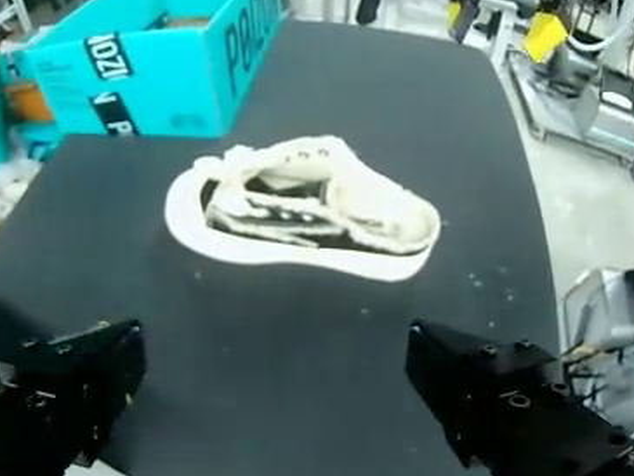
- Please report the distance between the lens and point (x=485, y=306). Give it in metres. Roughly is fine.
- Roughly 0.33 metres from the viewpoint.
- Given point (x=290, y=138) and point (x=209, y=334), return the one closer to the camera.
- That would be point (x=209, y=334).
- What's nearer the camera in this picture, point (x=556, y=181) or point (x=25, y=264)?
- Point (x=25, y=264) is closer.
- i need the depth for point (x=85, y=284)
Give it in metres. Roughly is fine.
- Estimated at 0.33 metres.
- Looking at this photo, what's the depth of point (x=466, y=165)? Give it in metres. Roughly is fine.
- About 0.44 metres.
